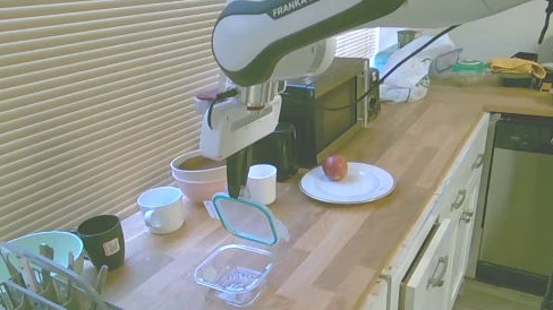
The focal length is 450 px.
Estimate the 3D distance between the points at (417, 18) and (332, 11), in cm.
8.6
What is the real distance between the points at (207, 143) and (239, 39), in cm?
18.0
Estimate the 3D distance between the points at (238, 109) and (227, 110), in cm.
3.0
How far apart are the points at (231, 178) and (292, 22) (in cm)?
33.7
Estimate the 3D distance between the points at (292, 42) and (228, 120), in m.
0.193
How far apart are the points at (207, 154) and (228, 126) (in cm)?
5.1
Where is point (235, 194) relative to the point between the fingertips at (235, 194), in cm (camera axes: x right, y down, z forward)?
0.1, 0.0, -0.9
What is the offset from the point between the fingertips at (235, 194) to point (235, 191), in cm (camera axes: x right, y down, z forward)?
0.1, -0.4, -1.2
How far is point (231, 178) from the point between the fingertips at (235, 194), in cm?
3.7
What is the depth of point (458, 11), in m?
0.438
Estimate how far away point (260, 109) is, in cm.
69.8
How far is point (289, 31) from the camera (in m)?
0.483
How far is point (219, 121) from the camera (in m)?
0.631
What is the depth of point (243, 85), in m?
0.551
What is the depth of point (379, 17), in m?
0.444
